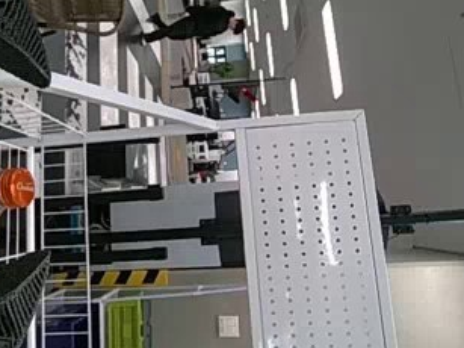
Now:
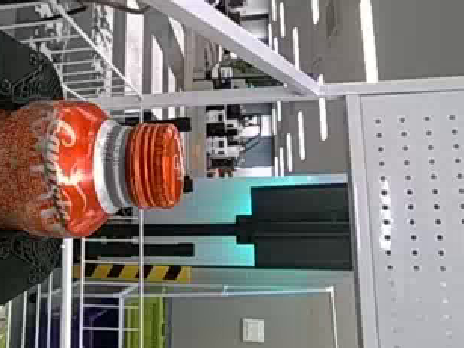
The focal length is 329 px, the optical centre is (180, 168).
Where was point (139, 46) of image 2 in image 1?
[114, 60]
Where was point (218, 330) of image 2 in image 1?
[196, 328]
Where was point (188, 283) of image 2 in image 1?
[165, 285]
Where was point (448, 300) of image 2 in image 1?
[307, 276]
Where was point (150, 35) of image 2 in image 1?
[125, 47]
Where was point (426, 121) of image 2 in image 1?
[291, 147]
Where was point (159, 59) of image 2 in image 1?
[135, 70]
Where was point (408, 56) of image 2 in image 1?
[366, 61]
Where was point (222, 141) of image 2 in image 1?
[203, 146]
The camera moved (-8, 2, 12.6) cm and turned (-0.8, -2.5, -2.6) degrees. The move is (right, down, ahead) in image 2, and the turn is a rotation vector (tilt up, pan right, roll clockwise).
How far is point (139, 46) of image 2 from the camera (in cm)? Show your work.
Same point in image 1: (114, 60)
Lens distortion: small
Corrected for the turn = (114, 60) rotated by (0.8, 2.5, 2.6) degrees = (134, 53)
Shift in y = 53 − 46 = 7 px, too small to triangulate
Depth ≈ 382.3 cm
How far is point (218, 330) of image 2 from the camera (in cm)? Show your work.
Same point in image 1: (196, 328)
Lens distortion: small
Corrected for the turn = (196, 328) rotated by (0.8, 2.5, 2.6) degrees = (203, 324)
Shift in x = 203 − 218 = -15 px
Pixels from centre = 203 − 180 = 23 px
Depth = (focal length × move right − pixels from centre × move ahead) ÷ shift = (329 × (-8) − 23 × 12.6) ÷ (-15) = (-2632 − 289.8) ÷ (-15) = -2921.8 ÷ (-15) = 194.8 cm
